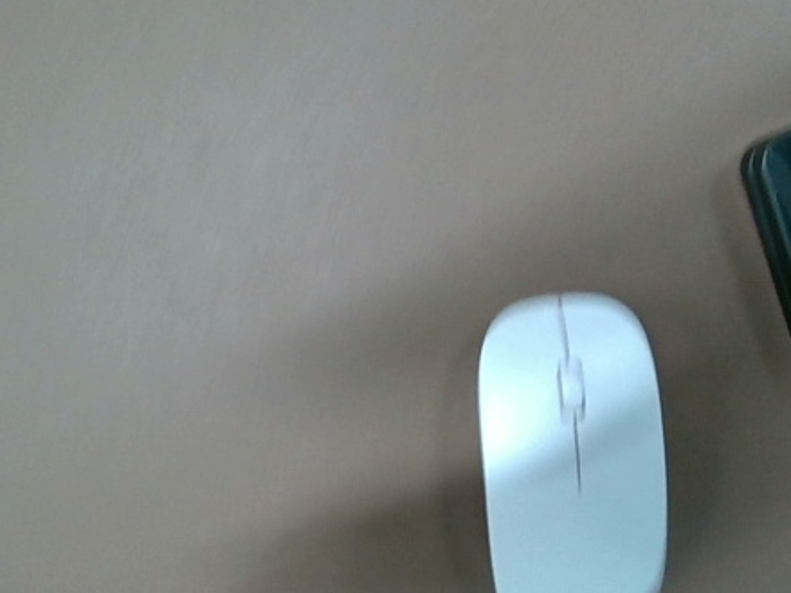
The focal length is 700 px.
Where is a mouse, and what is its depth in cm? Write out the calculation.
Position in the image: (566, 375)
Endpoints: (484, 470), (664, 458)
Apparent size = √((664 - 484)² + (470 - 458)²) = 180 px
Real size ≈ 5.3 cm
Depth = focal length × real size / apparent size = 700 × 5.3 / 180 = 20.6 cm
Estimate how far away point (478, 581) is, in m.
0.250
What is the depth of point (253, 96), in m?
0.218
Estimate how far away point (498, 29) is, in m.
0.216
